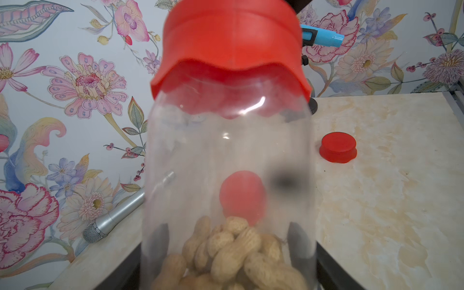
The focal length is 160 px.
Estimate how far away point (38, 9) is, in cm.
31.5
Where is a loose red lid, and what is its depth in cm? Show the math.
Location: (338, 148)
Endpoints: (337, 162), (339, 132)
Span in pixels = √((339 − 337)² + (162 − 132)²) = 30 px
Real span ≈ 7.1 cm
Depth = focal length × real span / span in pixels = 160 × 7.1 / 30 = 37.9 cm
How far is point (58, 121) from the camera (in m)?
0.35
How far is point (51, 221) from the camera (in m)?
0.35
